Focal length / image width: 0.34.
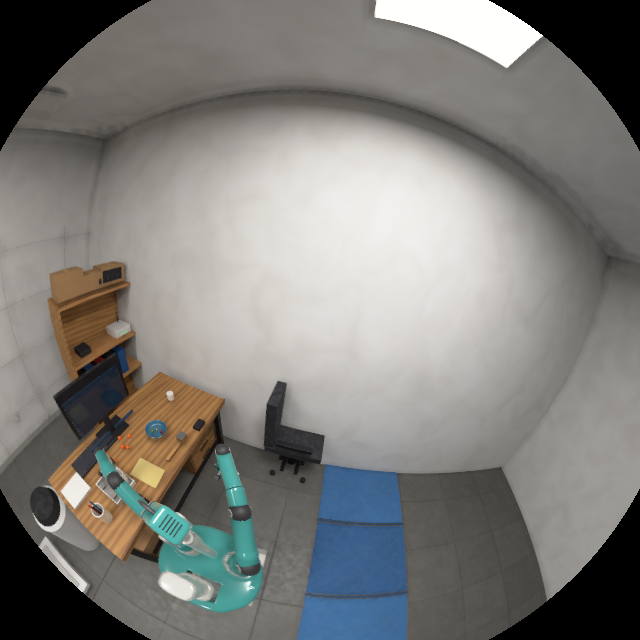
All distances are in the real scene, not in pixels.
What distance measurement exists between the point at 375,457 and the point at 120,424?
238.5cm

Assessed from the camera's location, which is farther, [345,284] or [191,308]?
[191,308]

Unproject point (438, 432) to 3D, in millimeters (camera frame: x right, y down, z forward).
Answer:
(1171, 1112, 1735)

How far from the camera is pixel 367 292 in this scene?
137.3 cm

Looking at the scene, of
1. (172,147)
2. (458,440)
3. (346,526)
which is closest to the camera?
(172,147)

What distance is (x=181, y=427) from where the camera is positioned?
1.295 metres

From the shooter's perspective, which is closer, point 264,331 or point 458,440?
point 264,331

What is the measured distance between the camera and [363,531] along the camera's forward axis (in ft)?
4.278

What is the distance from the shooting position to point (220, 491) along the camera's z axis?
1.451 metres

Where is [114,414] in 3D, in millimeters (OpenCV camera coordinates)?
(-1674, 770, 1087)

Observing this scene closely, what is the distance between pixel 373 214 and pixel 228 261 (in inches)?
40.14

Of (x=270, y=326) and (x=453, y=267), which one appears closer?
(x=453, y=267)

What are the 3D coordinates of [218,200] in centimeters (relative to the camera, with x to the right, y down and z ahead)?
(-71.3, -83.9, 125.8)

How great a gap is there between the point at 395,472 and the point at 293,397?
63.18 inches

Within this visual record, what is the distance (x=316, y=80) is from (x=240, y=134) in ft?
2.136

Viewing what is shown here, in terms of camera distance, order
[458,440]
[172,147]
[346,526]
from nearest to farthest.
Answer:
1. [172,147]
2. [346,526]
3. [458,440]

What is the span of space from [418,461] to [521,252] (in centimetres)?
229.8

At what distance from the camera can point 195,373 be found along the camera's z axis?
1804 mm

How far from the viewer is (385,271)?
131.3 cm

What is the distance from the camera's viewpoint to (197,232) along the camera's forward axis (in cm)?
135.1

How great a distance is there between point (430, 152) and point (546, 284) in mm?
1465

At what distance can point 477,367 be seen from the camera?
1458mm

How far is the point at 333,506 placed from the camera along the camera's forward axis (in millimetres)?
1553
